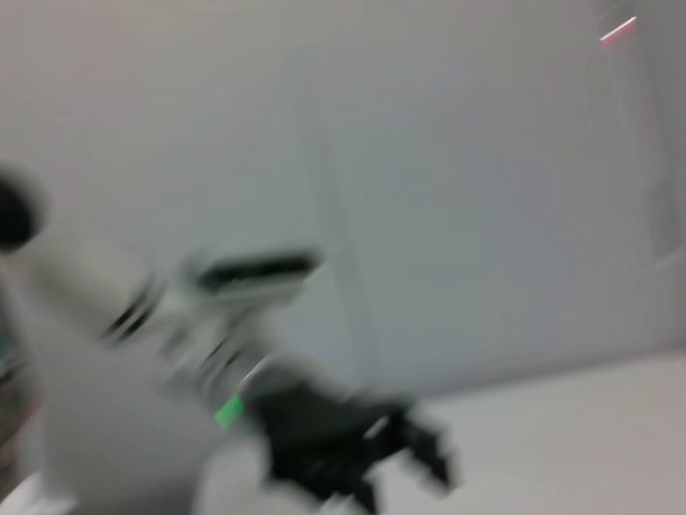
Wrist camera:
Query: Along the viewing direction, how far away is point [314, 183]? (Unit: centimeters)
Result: 80.8 centimeters.
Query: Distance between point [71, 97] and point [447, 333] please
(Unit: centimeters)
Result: 52.0 centimeters.
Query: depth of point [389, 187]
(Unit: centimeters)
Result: 81.8 centimeters.
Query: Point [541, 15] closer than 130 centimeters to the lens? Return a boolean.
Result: True
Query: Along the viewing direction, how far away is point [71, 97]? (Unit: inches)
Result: 30.1 inches.
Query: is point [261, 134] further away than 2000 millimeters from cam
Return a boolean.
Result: False
